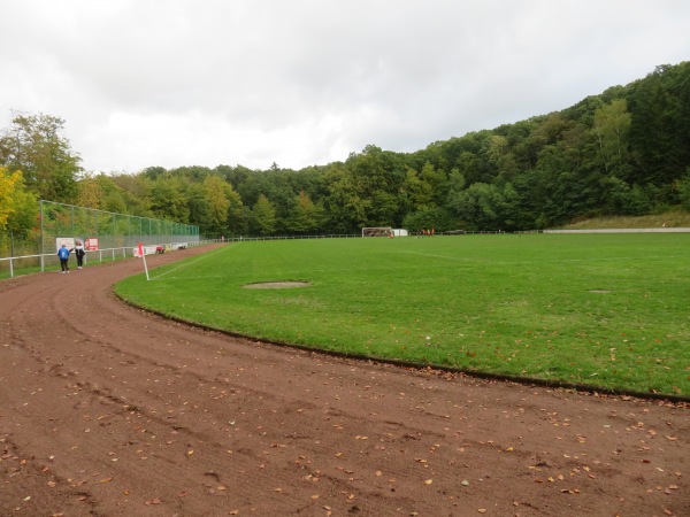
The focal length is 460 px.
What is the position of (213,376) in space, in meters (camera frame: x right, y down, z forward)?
(-1.97, 1.76, 6.93)

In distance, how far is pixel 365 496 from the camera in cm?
379

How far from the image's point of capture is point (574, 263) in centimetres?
2122

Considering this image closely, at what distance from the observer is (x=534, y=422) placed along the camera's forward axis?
514cm

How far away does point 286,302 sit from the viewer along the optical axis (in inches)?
512

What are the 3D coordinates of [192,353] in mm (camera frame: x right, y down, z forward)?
(-2698, 1680, 8211)

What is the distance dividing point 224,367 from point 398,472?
405cm

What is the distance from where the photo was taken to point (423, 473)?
161 inches

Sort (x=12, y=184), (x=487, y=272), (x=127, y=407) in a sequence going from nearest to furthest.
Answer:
(x=127, y=407)
(x=487, y=272)
(x=12, y=184)

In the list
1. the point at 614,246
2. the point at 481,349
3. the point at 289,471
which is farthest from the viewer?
the point at 614,246

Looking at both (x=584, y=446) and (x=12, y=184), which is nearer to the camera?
(x=584, y=446)

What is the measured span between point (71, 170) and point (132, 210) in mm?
30250

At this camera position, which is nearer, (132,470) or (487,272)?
(132,470)

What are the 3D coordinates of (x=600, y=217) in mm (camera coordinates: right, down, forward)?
(43701, -6972, 79188)

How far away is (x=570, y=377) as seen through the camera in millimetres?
6355

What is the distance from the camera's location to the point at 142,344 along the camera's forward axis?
8.97 m

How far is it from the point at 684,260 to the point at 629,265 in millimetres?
3414

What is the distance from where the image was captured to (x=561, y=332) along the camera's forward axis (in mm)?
8703

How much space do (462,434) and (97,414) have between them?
4253 mm

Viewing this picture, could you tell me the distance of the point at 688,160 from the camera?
242ft

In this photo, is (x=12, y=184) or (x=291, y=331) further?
(x=12, y=184)

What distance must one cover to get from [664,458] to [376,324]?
6072mm

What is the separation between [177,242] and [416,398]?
6282cm
